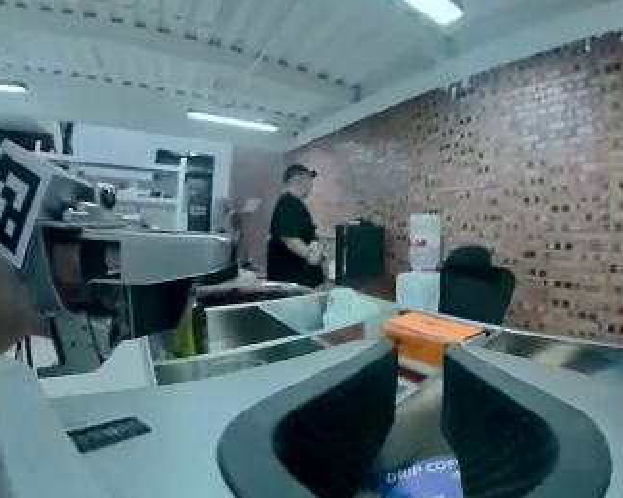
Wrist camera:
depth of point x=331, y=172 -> Depth: 212.8 in.
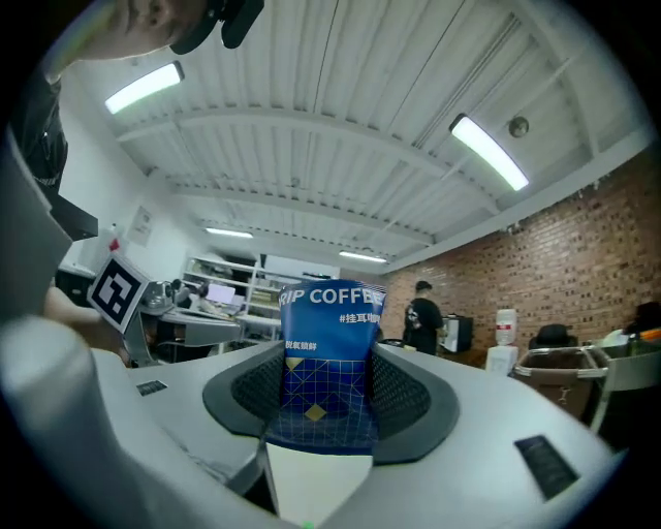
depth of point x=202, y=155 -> Depth: 87.5 in.
